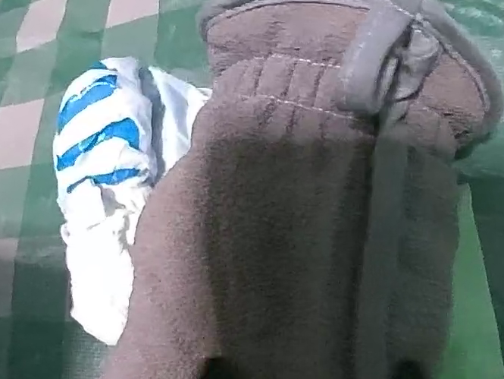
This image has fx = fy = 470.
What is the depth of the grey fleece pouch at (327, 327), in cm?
11.6
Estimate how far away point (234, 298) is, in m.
0.107
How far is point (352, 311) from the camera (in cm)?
10.6
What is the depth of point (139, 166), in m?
0.130
